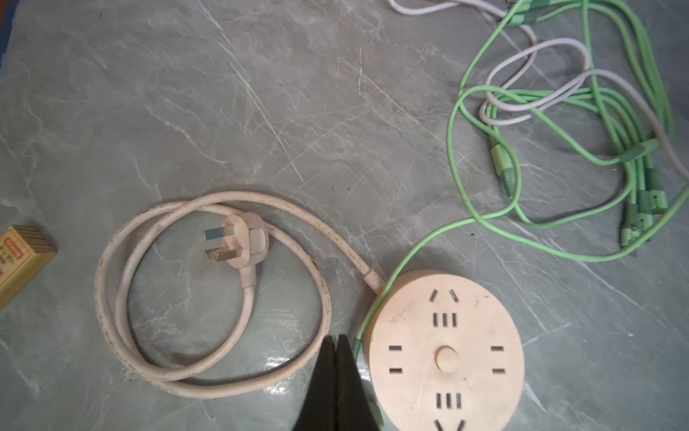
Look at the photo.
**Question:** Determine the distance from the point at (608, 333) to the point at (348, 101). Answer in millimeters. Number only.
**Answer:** 265

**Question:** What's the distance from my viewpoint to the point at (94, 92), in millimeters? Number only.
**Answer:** 206

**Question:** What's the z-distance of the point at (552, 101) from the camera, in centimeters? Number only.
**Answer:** 19.0

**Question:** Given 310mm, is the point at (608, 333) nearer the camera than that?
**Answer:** yes

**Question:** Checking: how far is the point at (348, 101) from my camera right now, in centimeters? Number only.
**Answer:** 20.6

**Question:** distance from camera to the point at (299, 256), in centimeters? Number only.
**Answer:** 17.8

